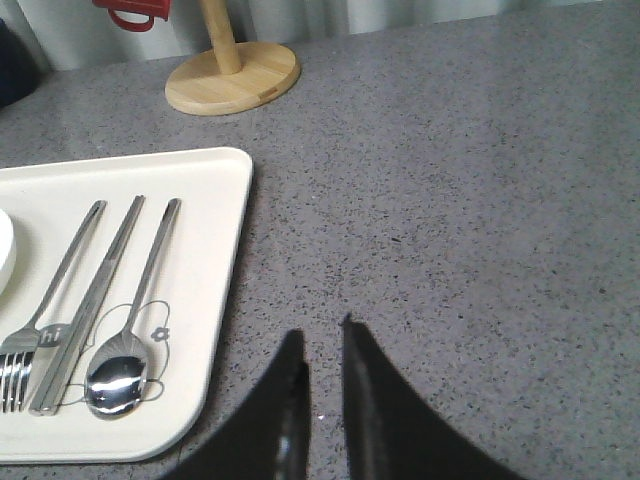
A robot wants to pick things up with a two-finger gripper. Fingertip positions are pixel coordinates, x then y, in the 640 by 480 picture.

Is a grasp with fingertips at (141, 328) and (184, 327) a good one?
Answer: No

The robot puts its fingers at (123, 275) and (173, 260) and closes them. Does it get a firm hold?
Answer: No

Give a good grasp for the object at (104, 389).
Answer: [[115, 317], [157, 318]]

